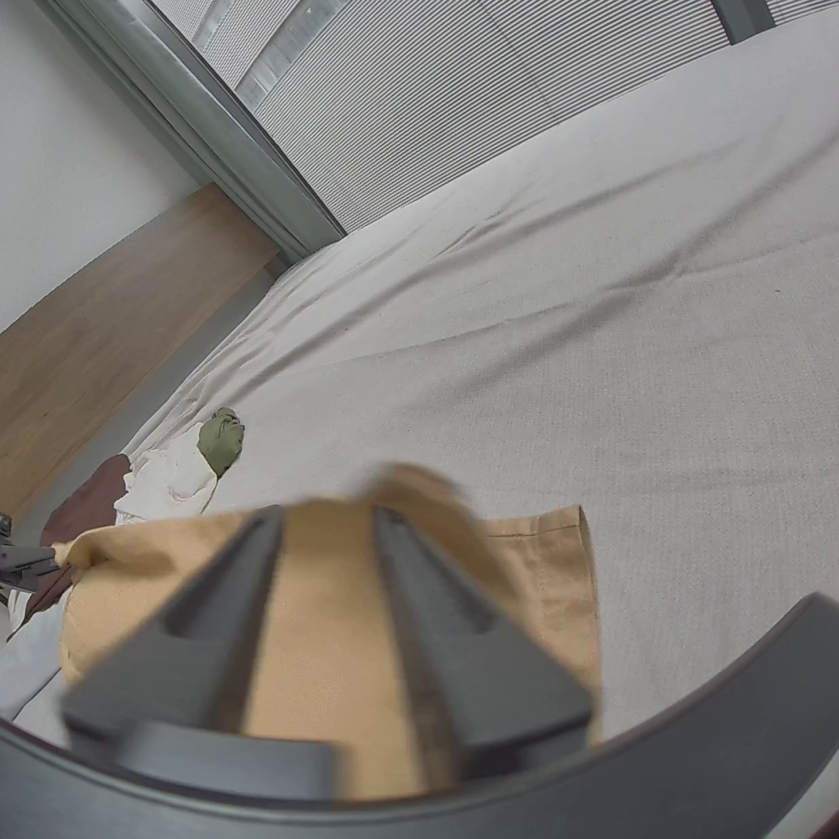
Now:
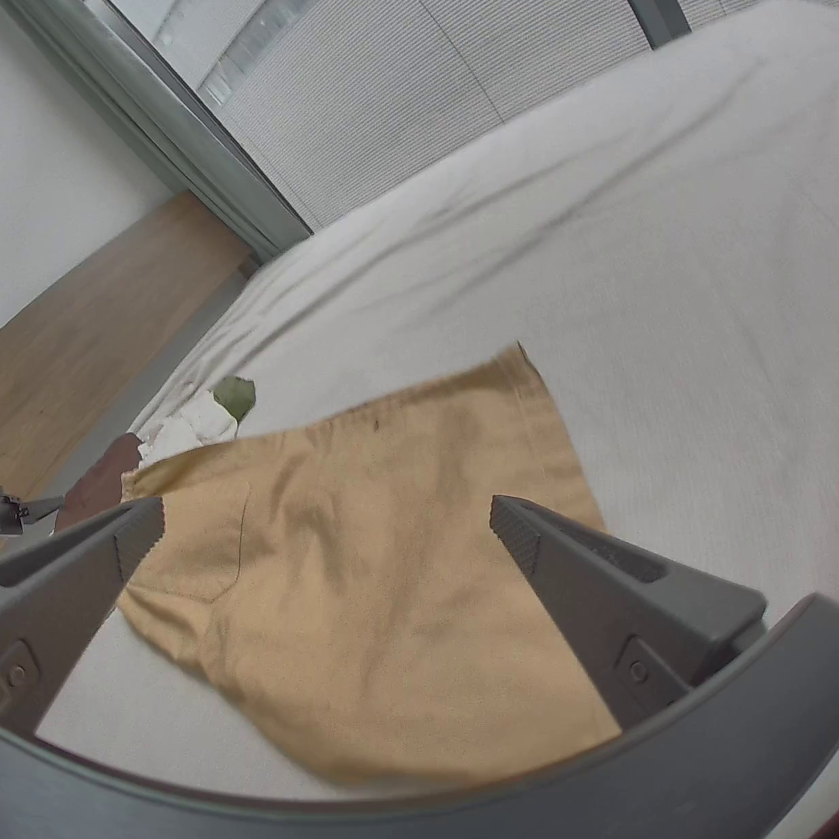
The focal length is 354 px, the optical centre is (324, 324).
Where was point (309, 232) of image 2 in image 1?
[341, 233]
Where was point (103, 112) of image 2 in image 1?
[130, 101]
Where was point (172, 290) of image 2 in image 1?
[192, 291]
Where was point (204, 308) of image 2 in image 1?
[226, 311]
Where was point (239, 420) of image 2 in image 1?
[219, 476]
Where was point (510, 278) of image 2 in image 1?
[578, 360]
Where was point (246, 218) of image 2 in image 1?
[275, 216]
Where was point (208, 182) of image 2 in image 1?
[236, 177]
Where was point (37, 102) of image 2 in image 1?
[63, 91]
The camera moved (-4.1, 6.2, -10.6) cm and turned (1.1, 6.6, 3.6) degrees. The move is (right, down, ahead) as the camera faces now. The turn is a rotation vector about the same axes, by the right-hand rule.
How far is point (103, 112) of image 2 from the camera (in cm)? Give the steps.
Match in image 1: (130, 101)
Lens distortion: too large to triangulate
Estimated depth: about 119.4 cm
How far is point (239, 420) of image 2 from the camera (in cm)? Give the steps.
Match in image 1: (219, 476)
Lens distortion: too large to triangulate
Estimated depth: about 50.5 cm
